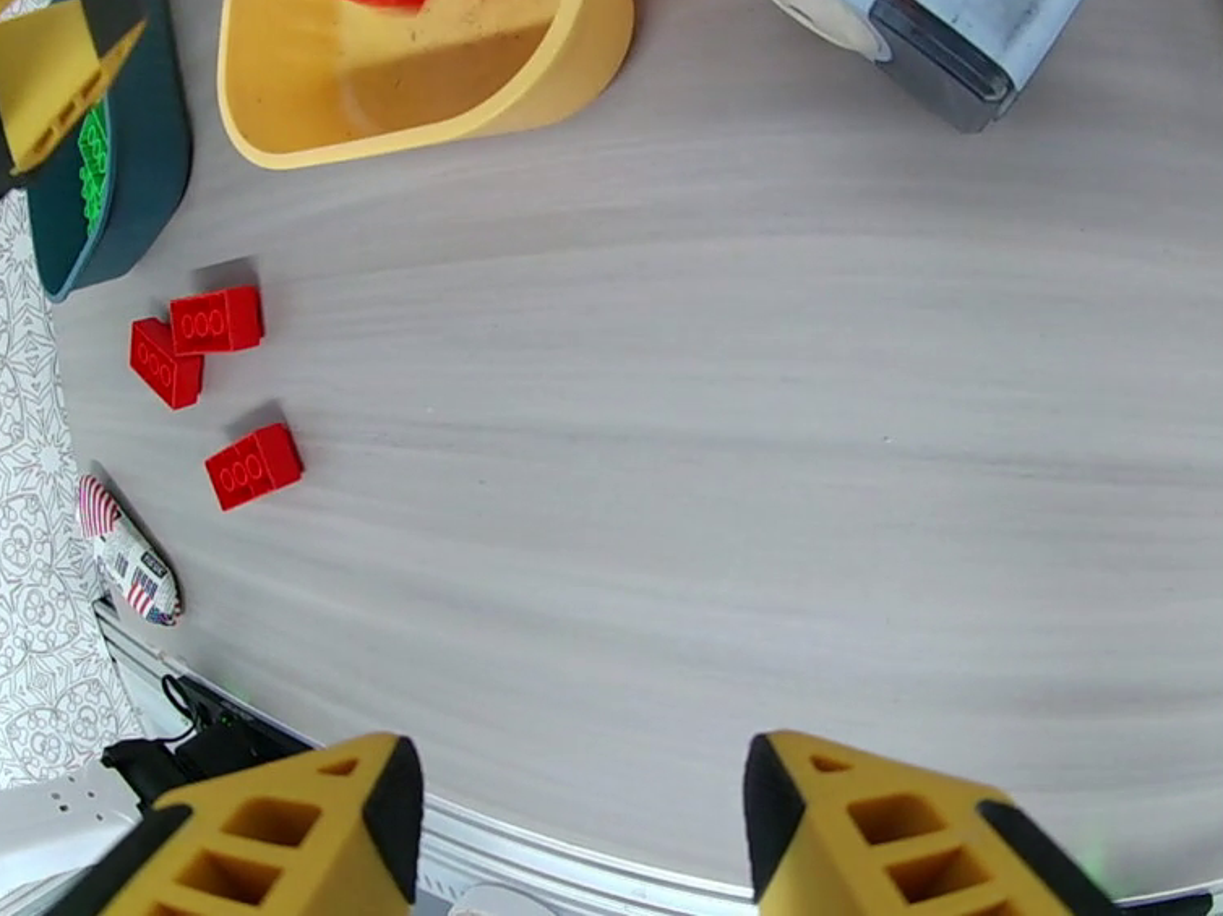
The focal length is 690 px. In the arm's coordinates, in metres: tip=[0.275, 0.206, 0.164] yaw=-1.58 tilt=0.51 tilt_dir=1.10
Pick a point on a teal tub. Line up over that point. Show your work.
Teal tub: at (138, 174)
Going straight down, the gripper lands at: (803, 473)
Offset right in the picture ~ -0.323 m
Offset up in the picture ~ 0.134 m
Picture right, in the arm's axes = (cos(yaw), sin(yaw)) = (cos(-1.58), sin(-1.58)) = (-0.009, -1.000)
Picture up, in the arm's axes = (-sin(yaw), cos(yaw)) = (1.000, -0.009)
Move = offset right * picture right + offset up * picture up = -0.323 * (-0.009, -1.000) + 0.134 * (1.000, -0.009) = (0.137, 0.322) m
Goal = tip + move = (0.275, 0.206) + (0.137, 0.322) = (0.412, 0.528) m
Distance to move = sqrt(0.137**2 + 0.322**2) = 0.350 m
Lined up before moving (within 0.02 m)? 0.350 >= 0.02, so no
